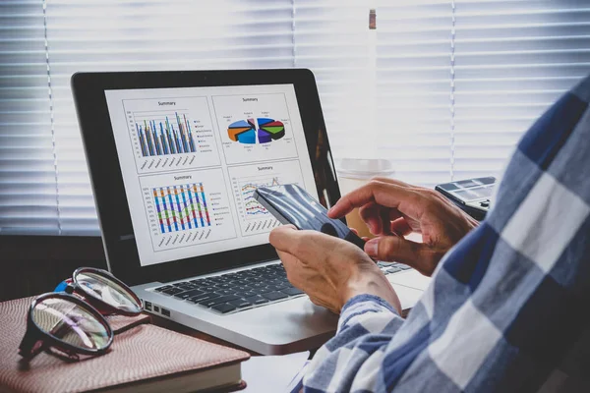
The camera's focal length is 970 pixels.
**Question:** What's the actual width across the laptop at 207,196?
**Answer:** Approximately 296 millimetres.

**Question:** How long is the eyeglass lens at 70,323 at its longest point?
**Answer:** Approximately 56 millimetres.

**Question:** how far apart the eyeglasses at 78,315 and the eyeglass lens at 70,323
**Answer:** Approximately 12 millimetres.

**Question:** Can you measure the laptop at 207,196 to the laptop keyboard at 245,288?
**Answer:** Approximately 124 millimetres.

**Question:** Out of the eyeglass lens at 70,323 and the laptop at 207,196, which one is the farther away?
**Answer:** The laptop.

**Question:** What's the depth to the laptop keyboard at 245,288?
**Answer:** Approximately 812 millimetres.

